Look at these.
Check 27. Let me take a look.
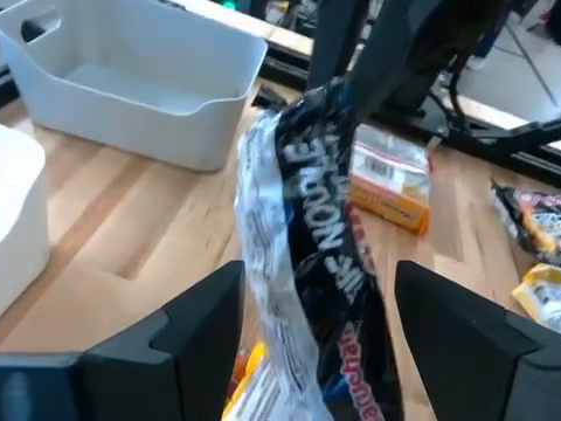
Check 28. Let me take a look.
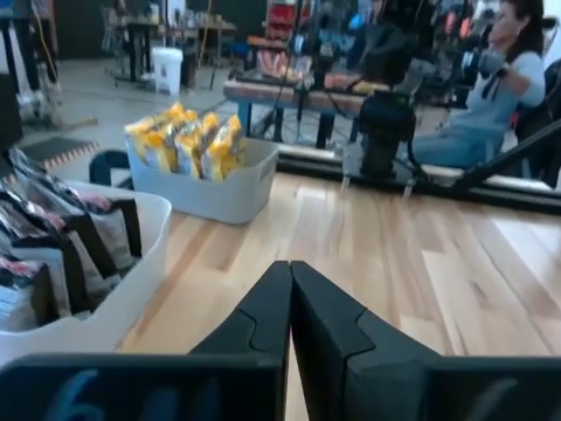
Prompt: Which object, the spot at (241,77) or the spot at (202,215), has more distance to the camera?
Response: the spot at (241,77)

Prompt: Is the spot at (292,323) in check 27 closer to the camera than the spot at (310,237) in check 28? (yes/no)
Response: yes

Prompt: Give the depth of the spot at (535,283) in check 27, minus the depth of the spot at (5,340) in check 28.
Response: 113 mm

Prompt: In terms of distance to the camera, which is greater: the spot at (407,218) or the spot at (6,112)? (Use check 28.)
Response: the spot at (6,112)

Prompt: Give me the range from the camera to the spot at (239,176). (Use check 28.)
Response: roughly 474 mm

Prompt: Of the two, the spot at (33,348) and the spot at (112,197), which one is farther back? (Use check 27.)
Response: the spot at (112,197)

